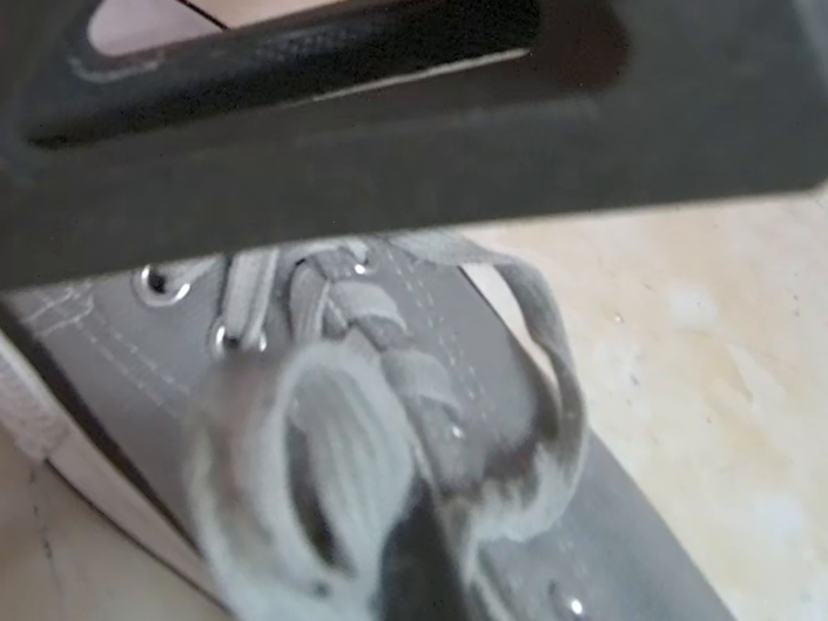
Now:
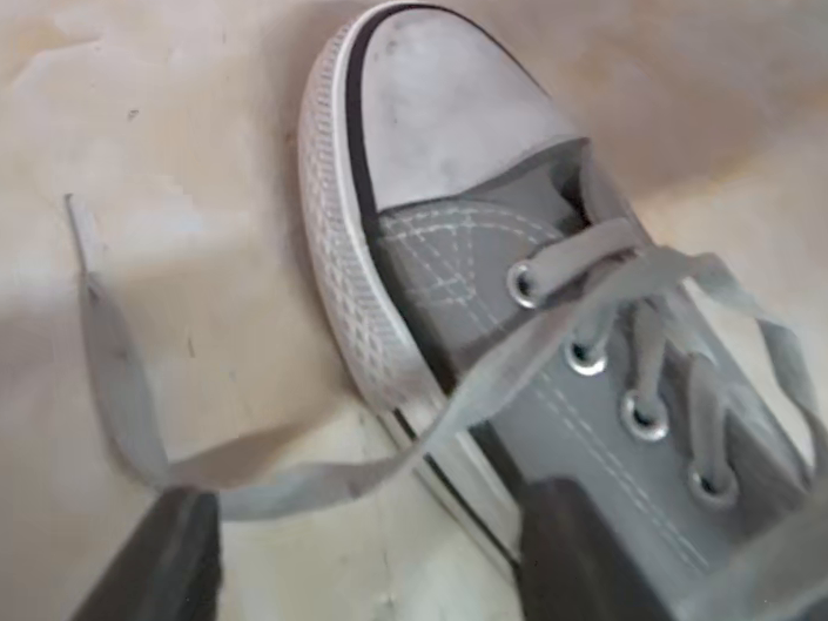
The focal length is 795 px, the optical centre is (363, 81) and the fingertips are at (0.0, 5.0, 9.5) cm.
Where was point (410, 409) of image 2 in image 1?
[59, 458]
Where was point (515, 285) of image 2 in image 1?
[146, 287]
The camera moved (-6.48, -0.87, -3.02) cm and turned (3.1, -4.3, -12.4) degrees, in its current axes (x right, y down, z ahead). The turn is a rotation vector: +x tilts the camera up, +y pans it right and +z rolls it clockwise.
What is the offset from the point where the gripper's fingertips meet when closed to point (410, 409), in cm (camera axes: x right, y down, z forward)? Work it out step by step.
Match in image 1: (59, 458)
Lens distortion: small
With the camera's turn undone = (59, 458) rotated by (-3.1, 4.3, 12.4) degrees = (41, 431)
Shift in x = 41 - 410 = -369 px
Pixels from centre = 41 - 363 = -322 px
Depth = (focal length × move right - pixels from centre × move ahead) / shift = (795 × (-6.48) - (-322) × (-3.02)) / (-369) = (-5151.6 - 972.44) / (-369) = -6124.04 / (-369) = 16.6 cm
Right of the camera ≈ 1.0 cm
Down from the camera ≈ 6.4 cm
Offset = (right, down, depth) - fingertips = (1.0, 6.4, 16.6) - (0.0, 5.0, 9.5) = (1.0, 1.4, 7.1) cm
Between the fingers? no
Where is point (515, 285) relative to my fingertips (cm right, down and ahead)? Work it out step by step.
Match in image 1: (146, 287)
Lens distortion: small
With the camera's turn undone = (146, 287) rotated by (-3.1, 4.3, 12.4) degrees = (163, 284)
Shift in x = 163 - 515 = -352 px
Pixels from centre = 163 - 363 = -200 px
Depth = (focal length × move right - pixels from centre × move ahead) / shift = (795 × (-6.48) - (-200) × (-3.02)) / (-352) = (-5151.6 - 604) / (-352) = -5755.6 / (-352) = 16.4 cm
Right of the camera ≈ 3.1 cm
Down from the camera ≈ 3.9 cm
Offset = (right, down, depth) - fingertips = (3.1, 3.9, 16.4) - (0.0, 5.0, 9.5) = (3.1, -1.1, 6.9) cm
Between the fingers? no
